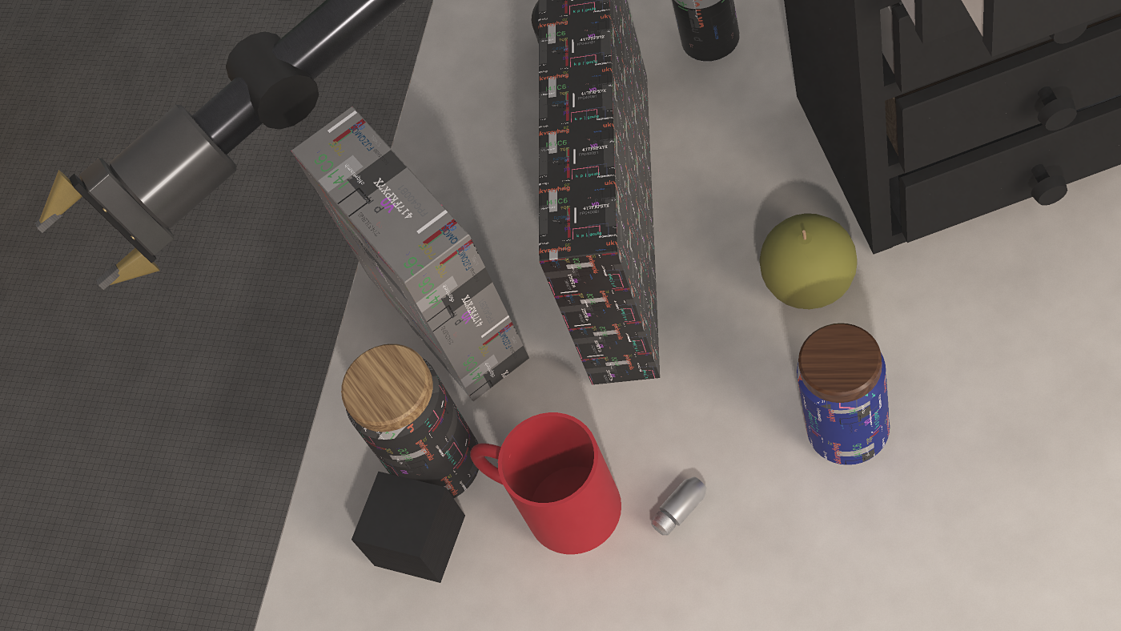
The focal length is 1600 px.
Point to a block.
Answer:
(408, 526)

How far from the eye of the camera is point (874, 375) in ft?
3.707

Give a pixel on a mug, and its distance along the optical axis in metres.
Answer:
(553, 474), 1.276 metres

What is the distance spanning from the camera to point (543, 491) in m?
1.271

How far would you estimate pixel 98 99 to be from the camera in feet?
7.968

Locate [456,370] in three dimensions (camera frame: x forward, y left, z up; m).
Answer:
(1.279, 0.084, -0.044)

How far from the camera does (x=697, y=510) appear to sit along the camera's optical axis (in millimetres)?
1241

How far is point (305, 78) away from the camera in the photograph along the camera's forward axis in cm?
131.8

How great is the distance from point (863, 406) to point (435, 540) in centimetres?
34.2

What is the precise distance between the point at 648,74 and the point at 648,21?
0.061 meters

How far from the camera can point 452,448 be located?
4.037 ft

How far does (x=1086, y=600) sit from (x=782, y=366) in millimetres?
292

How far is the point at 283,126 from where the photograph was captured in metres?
1.343

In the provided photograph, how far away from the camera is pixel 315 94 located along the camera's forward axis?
133.7 centimetres

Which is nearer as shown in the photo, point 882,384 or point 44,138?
point 882,384

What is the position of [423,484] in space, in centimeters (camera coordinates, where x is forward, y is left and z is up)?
(123.5, 10.5, -13.1)

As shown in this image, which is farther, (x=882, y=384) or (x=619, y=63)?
(x=619, y=63)

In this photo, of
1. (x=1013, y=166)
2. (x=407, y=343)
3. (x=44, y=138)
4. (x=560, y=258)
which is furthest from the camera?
(x=44, y=138)

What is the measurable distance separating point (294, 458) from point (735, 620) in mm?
985
